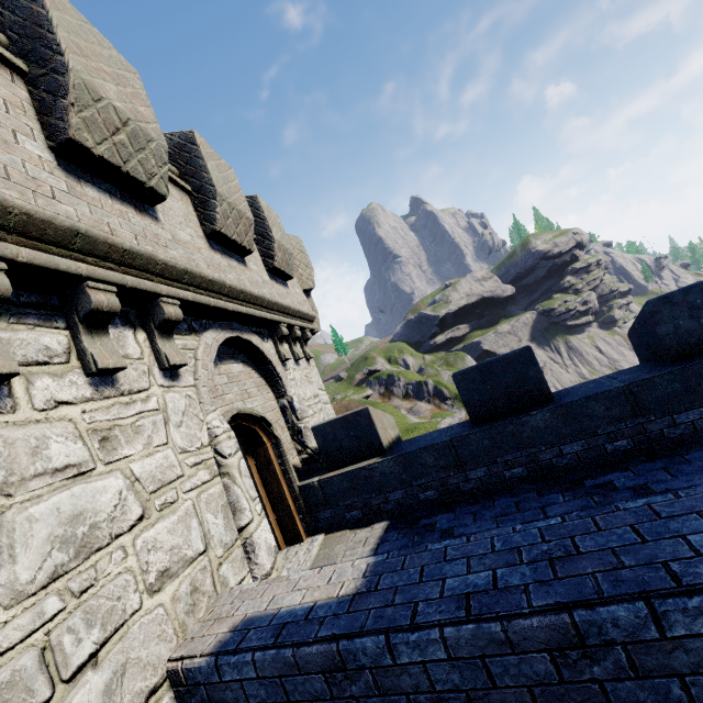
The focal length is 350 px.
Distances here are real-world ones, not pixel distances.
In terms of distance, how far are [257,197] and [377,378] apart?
56.5 m

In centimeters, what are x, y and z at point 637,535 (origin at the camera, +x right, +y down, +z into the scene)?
(184, 118, 226)

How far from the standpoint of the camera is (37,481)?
8.61 feet

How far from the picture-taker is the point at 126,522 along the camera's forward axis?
3150 millimetres

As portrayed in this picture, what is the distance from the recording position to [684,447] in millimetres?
4898

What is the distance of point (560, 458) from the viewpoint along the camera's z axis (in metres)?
5.46

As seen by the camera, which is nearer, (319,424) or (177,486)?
(177,486)

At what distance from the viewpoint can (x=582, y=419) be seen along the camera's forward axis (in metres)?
5.32

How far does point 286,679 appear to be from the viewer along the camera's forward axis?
8.39 feet

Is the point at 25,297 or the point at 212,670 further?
the point at 25,297

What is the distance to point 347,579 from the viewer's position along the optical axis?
10.2ft

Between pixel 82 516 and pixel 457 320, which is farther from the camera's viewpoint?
pixel 457 320

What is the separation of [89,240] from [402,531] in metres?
5.77

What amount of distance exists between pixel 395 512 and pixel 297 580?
10.9ft

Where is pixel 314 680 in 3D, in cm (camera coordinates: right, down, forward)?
(-26, 232, 248)

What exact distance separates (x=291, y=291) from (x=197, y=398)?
5569mm

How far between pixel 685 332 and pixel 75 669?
7.63 metres

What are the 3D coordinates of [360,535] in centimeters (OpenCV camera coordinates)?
(16, 324, 619)

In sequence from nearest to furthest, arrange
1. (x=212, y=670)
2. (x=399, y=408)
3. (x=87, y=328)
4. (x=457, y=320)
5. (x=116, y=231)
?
(x=212, y=670)
(x=87, y=328)
(x=116, y=231)
(x=399, y=408)
(x=457, y=320)

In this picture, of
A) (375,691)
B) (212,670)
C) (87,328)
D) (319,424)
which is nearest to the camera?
(375,691)

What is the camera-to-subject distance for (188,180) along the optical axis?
5941 millimetres

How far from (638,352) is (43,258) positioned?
325 inches

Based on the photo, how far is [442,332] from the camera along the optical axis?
75188mm
